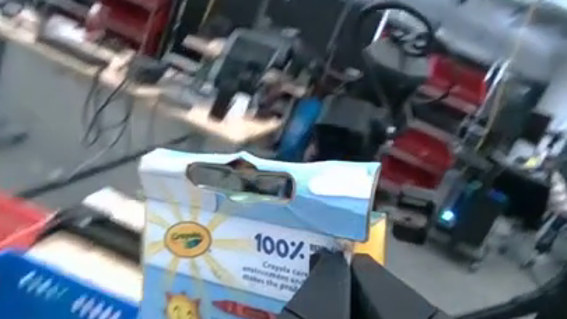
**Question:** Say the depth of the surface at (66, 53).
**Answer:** 6.6 ft

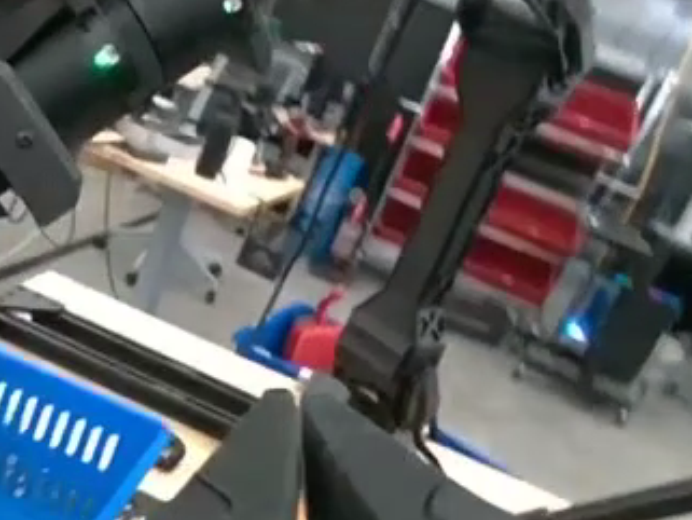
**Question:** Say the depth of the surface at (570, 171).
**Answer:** 13.9 ft

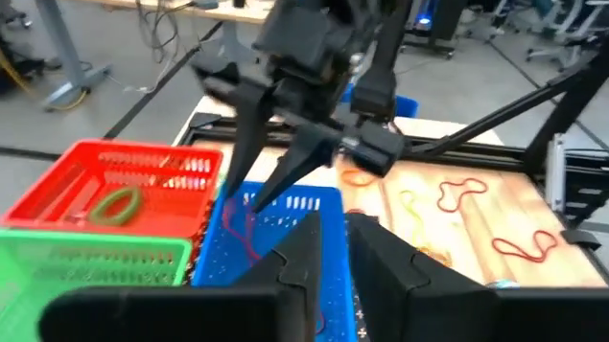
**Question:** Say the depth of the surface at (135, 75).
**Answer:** 8.5 ft

